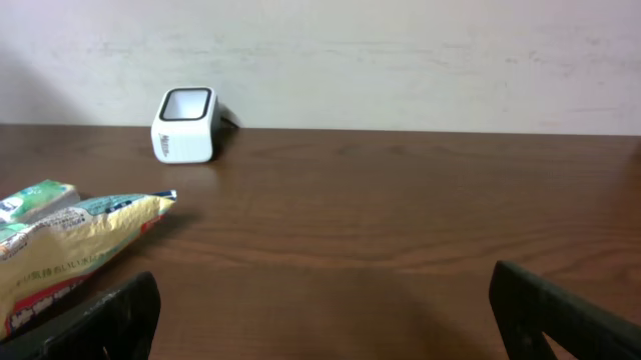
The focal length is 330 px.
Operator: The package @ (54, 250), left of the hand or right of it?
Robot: Going by the photo, left.
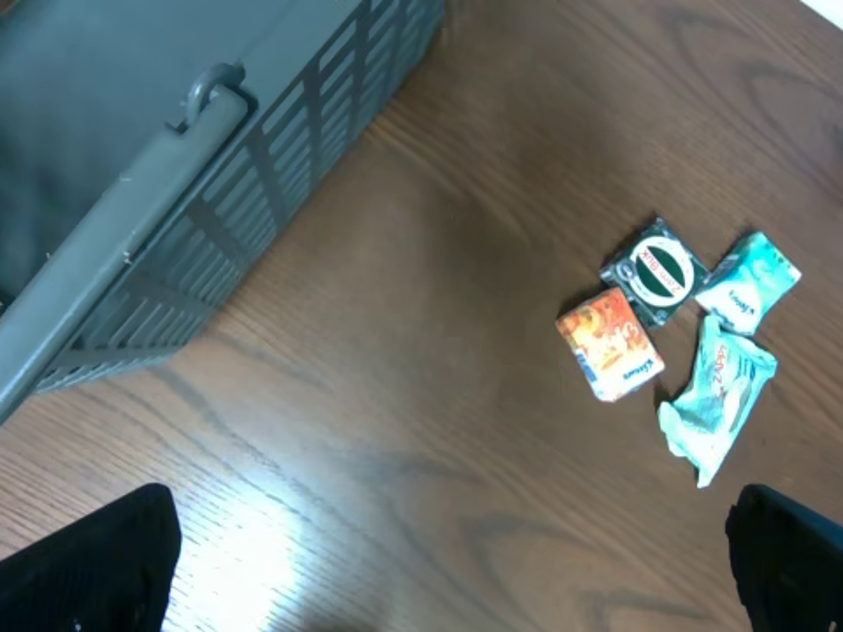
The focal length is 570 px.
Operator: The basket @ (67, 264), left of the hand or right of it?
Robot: Going by the photo, left.
